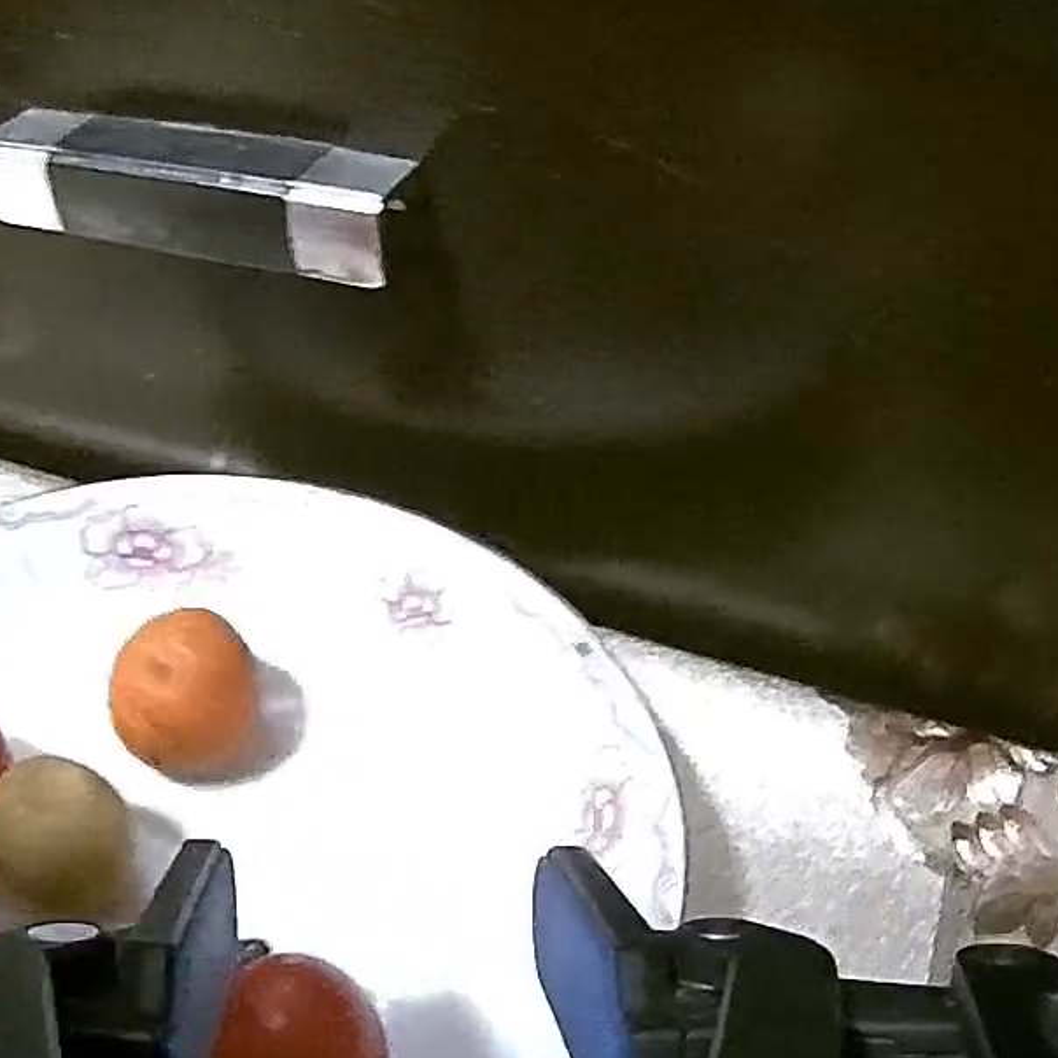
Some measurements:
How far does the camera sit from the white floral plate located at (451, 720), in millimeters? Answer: 244 millimeters.
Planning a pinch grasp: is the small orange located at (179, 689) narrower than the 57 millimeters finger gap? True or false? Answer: True.
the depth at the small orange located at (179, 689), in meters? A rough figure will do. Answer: 0.24 meters.
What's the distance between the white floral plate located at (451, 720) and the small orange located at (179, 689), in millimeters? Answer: 51 millimeters.
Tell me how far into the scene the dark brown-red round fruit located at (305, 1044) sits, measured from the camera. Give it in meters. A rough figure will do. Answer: 0.18 meters.
